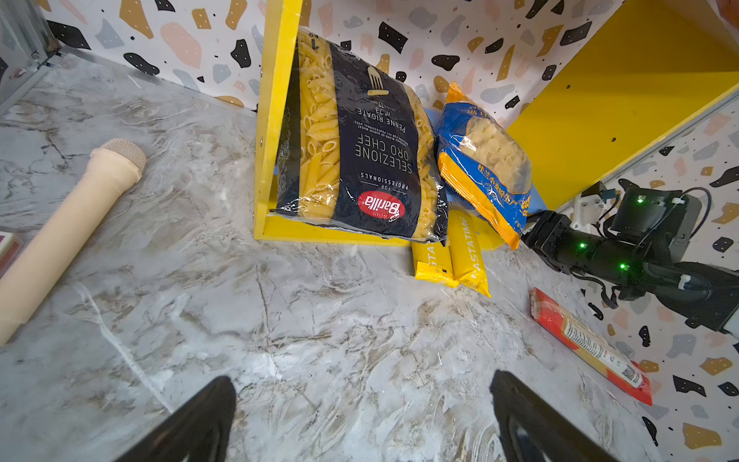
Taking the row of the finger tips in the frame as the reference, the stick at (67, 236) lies above it.
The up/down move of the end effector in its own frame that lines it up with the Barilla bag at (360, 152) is 47 mm up.
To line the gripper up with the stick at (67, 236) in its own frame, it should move 307 mm left and 26 mm down.
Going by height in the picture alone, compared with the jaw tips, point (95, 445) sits lower.
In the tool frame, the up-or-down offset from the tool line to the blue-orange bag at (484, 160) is 28 mm up.
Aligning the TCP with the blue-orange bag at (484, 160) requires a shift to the right.
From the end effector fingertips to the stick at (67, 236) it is 361 mm.
